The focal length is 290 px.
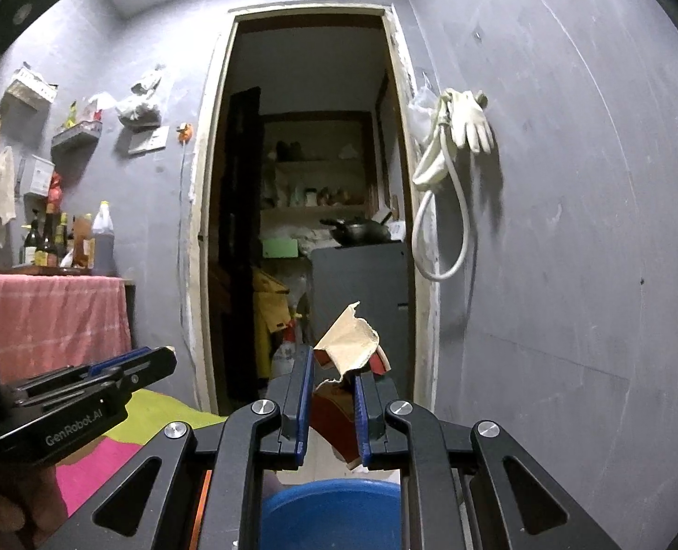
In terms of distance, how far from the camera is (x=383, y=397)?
0.083 m

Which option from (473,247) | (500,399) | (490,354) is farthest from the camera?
(473,247)

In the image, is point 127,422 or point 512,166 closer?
point 127,422

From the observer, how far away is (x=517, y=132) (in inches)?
19.14

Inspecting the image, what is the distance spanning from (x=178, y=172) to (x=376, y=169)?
154.4 cm

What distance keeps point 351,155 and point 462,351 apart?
1763 millimetres

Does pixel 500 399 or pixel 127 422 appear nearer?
pixel 127 422

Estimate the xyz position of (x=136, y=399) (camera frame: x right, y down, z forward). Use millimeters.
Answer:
(-368, 228, 390)

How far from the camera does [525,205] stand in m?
0.505

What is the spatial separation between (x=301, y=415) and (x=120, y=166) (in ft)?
3.728

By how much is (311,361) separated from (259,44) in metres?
1.777

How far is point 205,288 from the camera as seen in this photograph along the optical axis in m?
0.824

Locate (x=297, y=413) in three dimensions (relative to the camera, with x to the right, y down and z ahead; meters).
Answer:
(-0.012, 0.039, 0.074)

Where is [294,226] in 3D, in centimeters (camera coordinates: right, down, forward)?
(-32.2, -36.0, 207.2)

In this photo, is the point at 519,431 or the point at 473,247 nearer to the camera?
the point at 519,431

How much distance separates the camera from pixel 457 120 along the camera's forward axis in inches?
22.91

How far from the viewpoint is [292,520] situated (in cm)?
30.3

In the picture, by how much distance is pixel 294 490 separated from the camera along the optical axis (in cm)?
33.3

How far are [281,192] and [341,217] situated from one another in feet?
1.619

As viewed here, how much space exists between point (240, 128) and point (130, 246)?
1.172 meters

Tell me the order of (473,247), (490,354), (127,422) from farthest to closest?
(473,247) > (490,354) > (127,422)

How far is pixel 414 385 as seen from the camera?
86.2 cm

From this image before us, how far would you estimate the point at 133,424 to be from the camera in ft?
0.996
